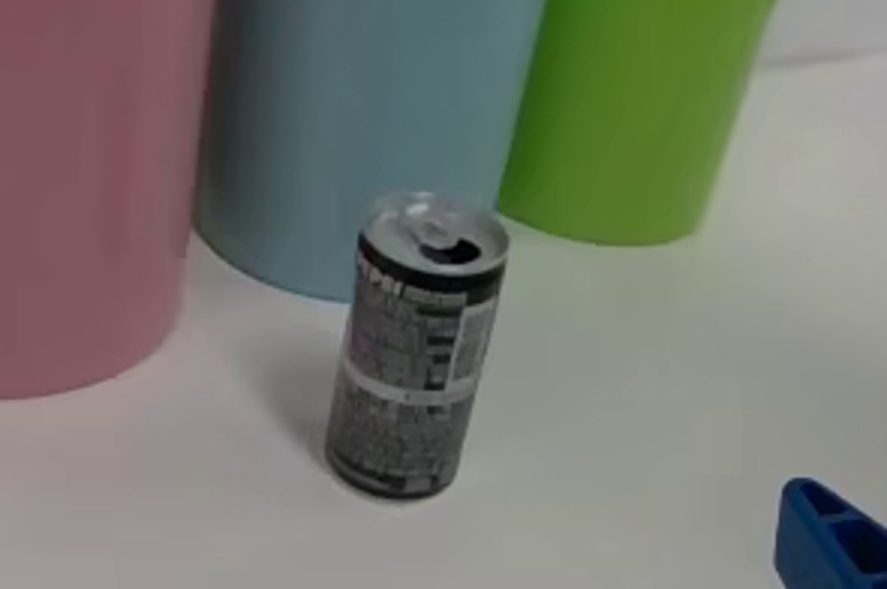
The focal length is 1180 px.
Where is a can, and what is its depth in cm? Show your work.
Location: (428, 289)
Edge pixels: (391, 498), (440, 198)
Span in pixels = sqrt((440 - 391)^2 + (498 - 198)^2) = 304 px
Actual span ≈ 11.1 cm
Distance from the camera = focal length * actual span / span in pixels = 1180 * 11.1 / 304 = 43.1 cm
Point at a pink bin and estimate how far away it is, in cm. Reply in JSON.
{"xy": [7, 10], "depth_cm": 38.3}
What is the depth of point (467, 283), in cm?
39.5
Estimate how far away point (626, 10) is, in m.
0.575
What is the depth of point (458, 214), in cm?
42.8
